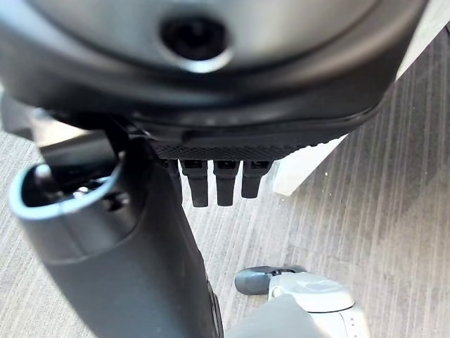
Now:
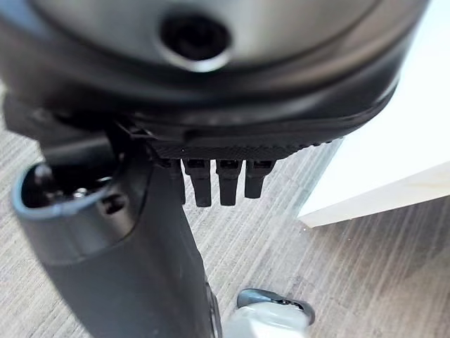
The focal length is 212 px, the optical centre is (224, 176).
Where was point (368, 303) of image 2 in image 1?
[368, 250]
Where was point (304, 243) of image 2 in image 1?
[286, 212]
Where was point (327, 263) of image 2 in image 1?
[314, 224]
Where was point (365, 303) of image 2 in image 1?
[365, 251]
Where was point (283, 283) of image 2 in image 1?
[276, 257]
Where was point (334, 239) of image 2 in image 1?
[315, 199]
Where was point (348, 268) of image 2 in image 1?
[338, 222]
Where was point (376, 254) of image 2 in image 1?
[363, 200]
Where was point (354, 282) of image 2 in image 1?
[347, 234]
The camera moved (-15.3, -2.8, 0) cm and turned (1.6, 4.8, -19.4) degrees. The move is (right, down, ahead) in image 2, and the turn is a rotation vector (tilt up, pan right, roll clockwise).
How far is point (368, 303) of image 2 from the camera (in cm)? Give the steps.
In image 1: (368, 250)
Lens distortion: small
Corrected for the turn = (368, 250) rotated by (-1.6, -4.8, 19.4) degrees = (313, 293)
Disparity in x = 313 - 368 = -55 px
Pixels from centre = 313 - 224 = 89 px
Depth = (focal length × move right - pixels from centre × move ahead) / disparity = (212 × (-15.3) - 89 × 0) / (-55) = (-3243.6 - 0) / (-55) = -3243.6 / (-55) = 59.0 cm
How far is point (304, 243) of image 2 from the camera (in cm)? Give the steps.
In image 1: (286, 212)
Lens distortion: small
Corrected for the turn = (286, 212) rotated by (-1.6, -4.8, 19.4) degrees = (252, 233)
Disparity in x = 252 - 304 = -52 px
Pixels from centre = 252 - 224 = 28 px
Depth = (focal length × move right - pixels from centre × move ahead) / disparity = (212 × (-15.3) - 28 × 0) / (-52) = (-3243.6 - 0) / (-52) = -3243.6 / (-52) = 62.4 cm
